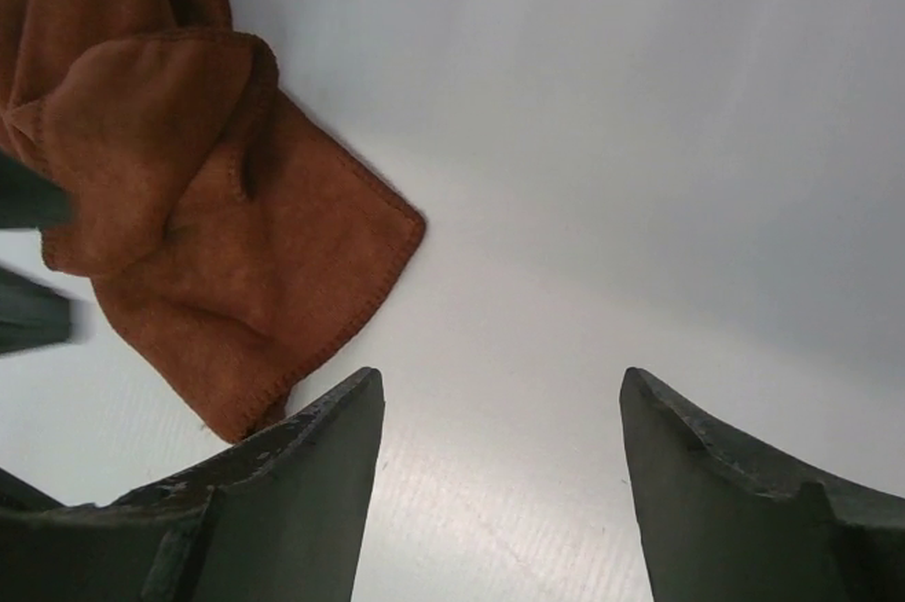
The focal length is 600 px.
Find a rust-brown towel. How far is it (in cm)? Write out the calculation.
Pixel: (242, 241)
Edge pixels: (51, 266), (277, 74)
Span in the image = √((277 − 51)² + (266 − 74)²) = 297 px
Actual span ≈ 14.3 cm
Distance = focal length × actual span ÷ span in the image = 600 × 14.3 ÷ 297 = 28.9 cm
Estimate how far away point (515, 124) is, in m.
0.261
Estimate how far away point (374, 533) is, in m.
0.278
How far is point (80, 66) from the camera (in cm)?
26.7
